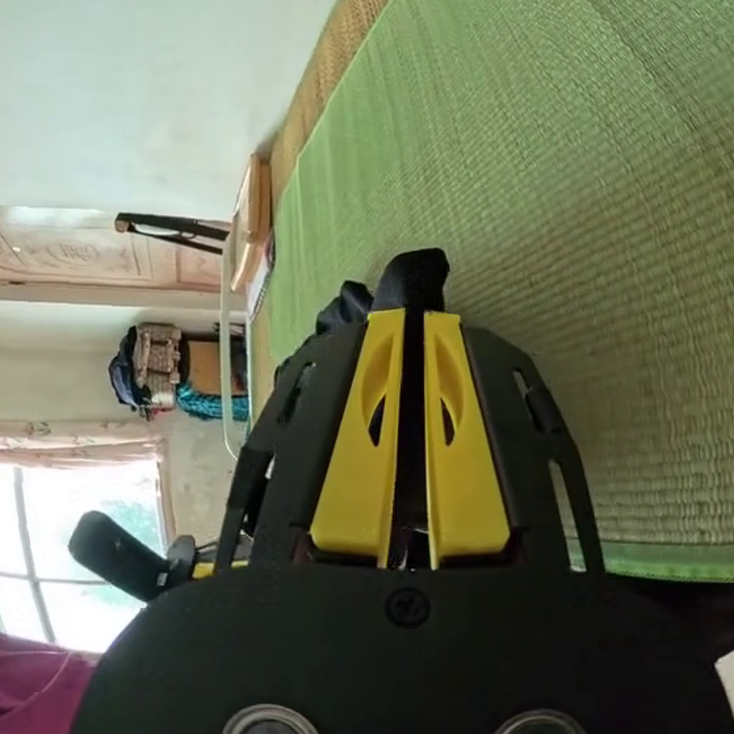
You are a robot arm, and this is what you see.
Which is more close to camera, the spot at (280,311) or the spot at (120,268)?
Options: the spot at (120,268) | the spot at (280,311)
the spot at (280,311)
The spot at (251,145) or the spot at (696,105), which one's closer?
Options: the spot at (696,105) | the spot at (251,145)
the spot at (696,105)
Estimate how far from the lens the spot at (700,426) is.
Options: 309 mm | 160 mm
160 mm
